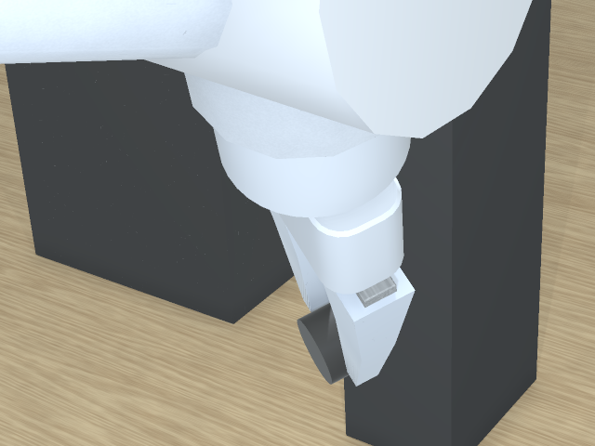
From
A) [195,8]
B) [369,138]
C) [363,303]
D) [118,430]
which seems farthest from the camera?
[118,430]

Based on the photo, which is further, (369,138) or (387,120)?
(369,138)

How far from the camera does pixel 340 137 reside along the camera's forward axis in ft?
1.489

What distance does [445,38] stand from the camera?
0.400 metres

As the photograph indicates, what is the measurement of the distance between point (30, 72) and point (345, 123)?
2.147 metres

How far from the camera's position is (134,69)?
91.36 inches

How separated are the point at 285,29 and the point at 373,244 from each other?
0.540 feet

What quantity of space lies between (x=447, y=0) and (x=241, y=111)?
82 mm

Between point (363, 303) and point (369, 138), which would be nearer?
point (369, 138)

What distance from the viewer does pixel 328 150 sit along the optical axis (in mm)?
458

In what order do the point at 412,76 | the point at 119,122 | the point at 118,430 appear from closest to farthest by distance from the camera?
the point at 412,76, the point at 118,430, the point at 119,122

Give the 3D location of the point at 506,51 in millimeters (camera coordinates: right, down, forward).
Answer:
(62, -51, 426)

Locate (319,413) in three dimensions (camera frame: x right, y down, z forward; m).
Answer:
(0.034, 0.297, 2.231)

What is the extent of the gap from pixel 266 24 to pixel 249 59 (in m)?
0.017

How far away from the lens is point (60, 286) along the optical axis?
2.596m

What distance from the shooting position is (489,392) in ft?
6.972

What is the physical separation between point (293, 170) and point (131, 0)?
135mm

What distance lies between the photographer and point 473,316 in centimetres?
200.7

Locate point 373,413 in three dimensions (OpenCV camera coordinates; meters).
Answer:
(0.112, 0.282, 2.120)

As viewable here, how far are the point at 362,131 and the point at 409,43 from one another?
73 millimetres

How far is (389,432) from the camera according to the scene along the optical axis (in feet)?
6.947

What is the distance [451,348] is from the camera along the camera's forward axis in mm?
1972
